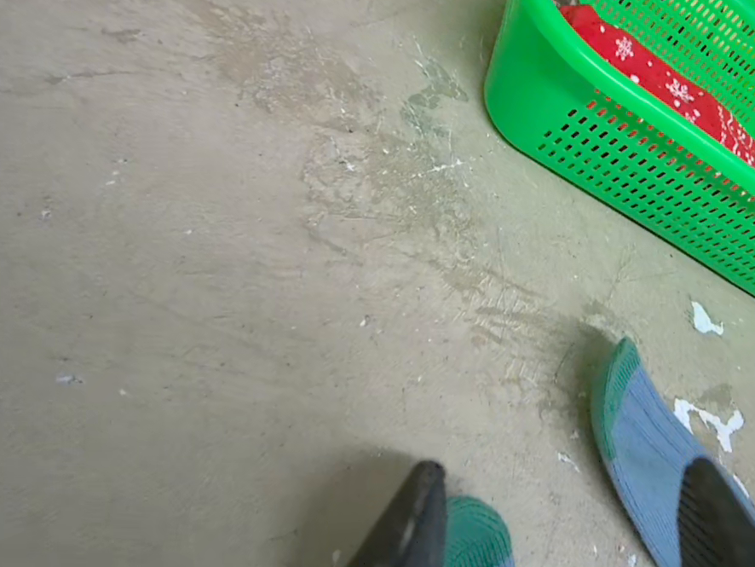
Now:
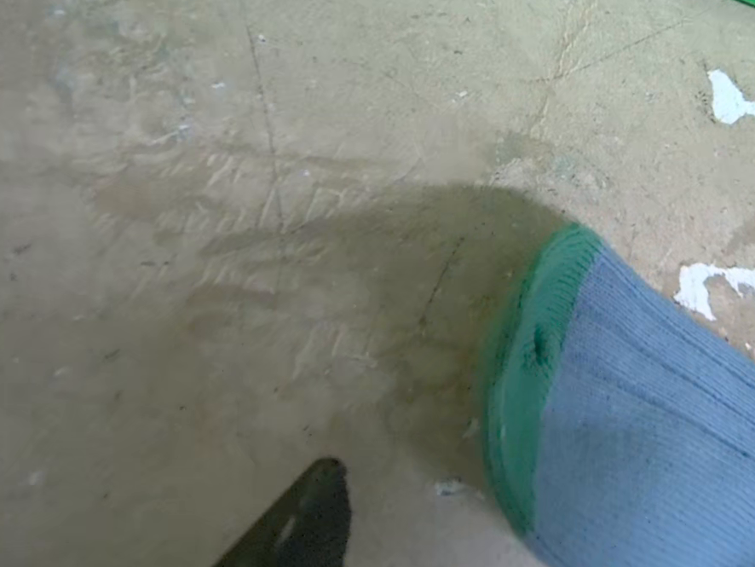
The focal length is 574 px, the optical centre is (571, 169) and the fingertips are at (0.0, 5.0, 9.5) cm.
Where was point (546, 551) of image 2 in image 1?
[618, 507]
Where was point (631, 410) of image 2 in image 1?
[651, 454]
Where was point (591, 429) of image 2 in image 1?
[632, 454]
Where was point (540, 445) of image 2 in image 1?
[612, 451]
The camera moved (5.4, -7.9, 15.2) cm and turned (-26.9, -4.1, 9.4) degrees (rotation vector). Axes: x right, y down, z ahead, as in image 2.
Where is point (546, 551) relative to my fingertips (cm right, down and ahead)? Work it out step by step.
Same point in image 1: (618, 507)
Lens distortion: small
Corrected for the turn = (618, 507) rotated by (26.9, 4.1, -9.4) degrees = (678, 194)
Shift in y = 194 - 551 = -357 px
Pixels from centre = 194 - 169 = 25 px
Depth = (focal length * move down - pixels from centre * move ahead) / shift = (574 * (-7.9) - 25 * 15.2) / (-357) = (-4534.6 - 380) / (-357) = -4914.6 / (-357) = 13.8 cm
Right of the camera: about -0.6 cm
Down from the camera: about 8.6 cm
From the fingertips = (right, down, depth) - fingertips = (-0.6, 8.6, 13.8) - (0.0, 5.0, 9.5) = (-0.6, 3.6, 4.3) cm
Between the fingers? no
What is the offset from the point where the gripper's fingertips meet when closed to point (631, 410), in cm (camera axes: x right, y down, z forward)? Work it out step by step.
Same point in image 1: (651, 454)
Lens distortion: small
Corrected for the turn = (651, 454) rotated by (26.9, 4.1, -9.4) degrees = (704, 149)
Shift in y = 149 - 410 = -261 px
Pixels from centre = 149 - 169 = -20 px
Depth = (focal length * move down - pixels from centre * move ahead) / shift = (574 * (-7.9) - (-20) * 15.2) / (-261) = (-4534.6 - (-304)) / (-261) = -4230.6 / (-261) = 16.2 cm
Right of the camera: about 1.7 cm
Down from the camera: about 6.4 cm
From the fingertips = (right, down, depth) - fingertips = (1.7, 6.4, 16.2) - (0.0, 5.0, 9.5) = (1.7, 1.4, 6.7) cm
Between the fingers? no
